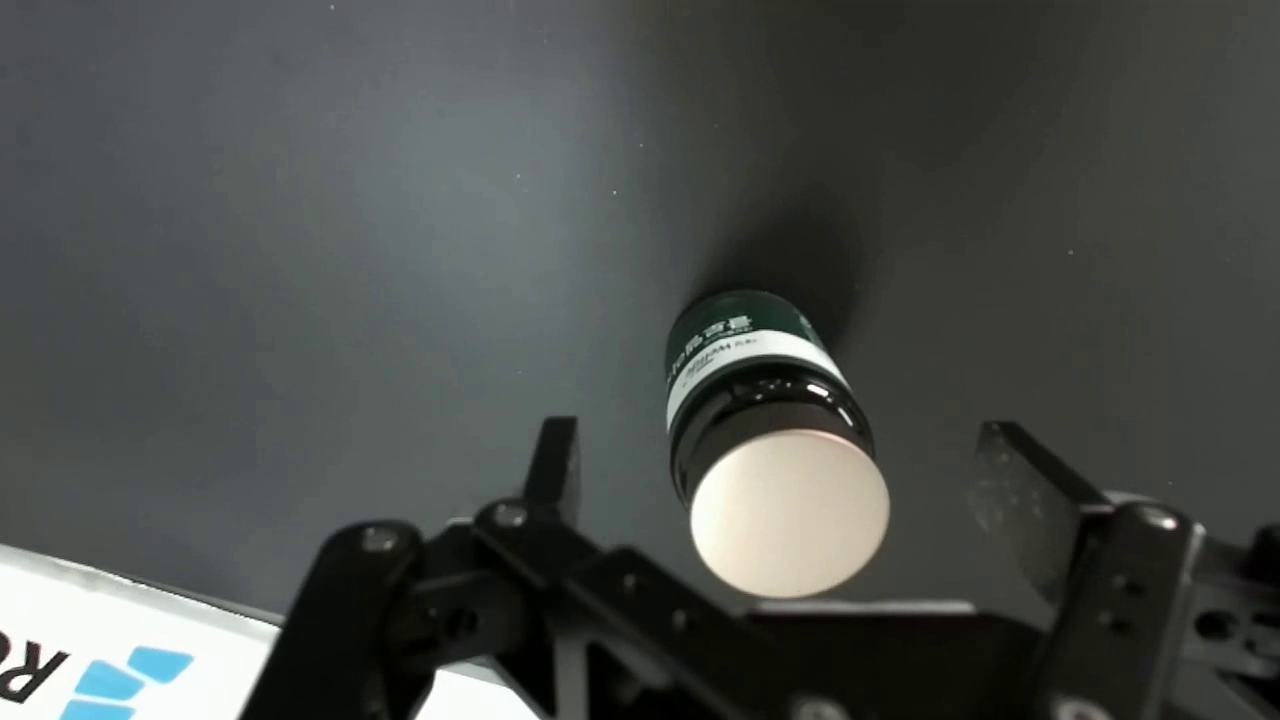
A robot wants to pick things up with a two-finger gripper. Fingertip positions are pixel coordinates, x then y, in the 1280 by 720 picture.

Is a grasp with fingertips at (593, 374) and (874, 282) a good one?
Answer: No

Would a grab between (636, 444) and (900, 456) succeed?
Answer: Yes

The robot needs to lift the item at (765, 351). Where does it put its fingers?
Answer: [[640, 487], [904, 418]]

